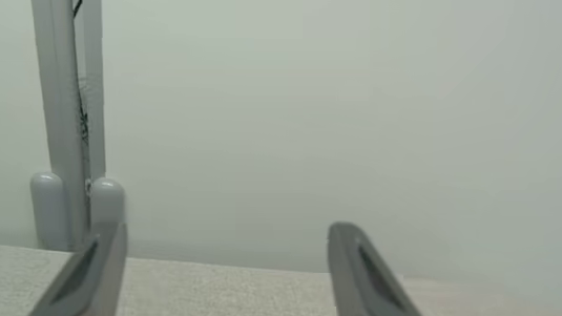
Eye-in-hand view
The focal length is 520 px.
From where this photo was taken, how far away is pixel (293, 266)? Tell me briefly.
It's roughly 0.681 m from the lens.
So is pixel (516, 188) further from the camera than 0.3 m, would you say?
yes
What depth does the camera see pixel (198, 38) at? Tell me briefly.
I'd estimate 0.518 m.
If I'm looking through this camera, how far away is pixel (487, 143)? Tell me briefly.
Approximately 0.597 m.
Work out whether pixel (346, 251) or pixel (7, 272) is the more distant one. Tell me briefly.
The more distant is pixel (7, 272).
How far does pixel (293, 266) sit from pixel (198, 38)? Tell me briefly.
approx 0.326 m
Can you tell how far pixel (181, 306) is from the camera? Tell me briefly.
Depth: 0.309 m.
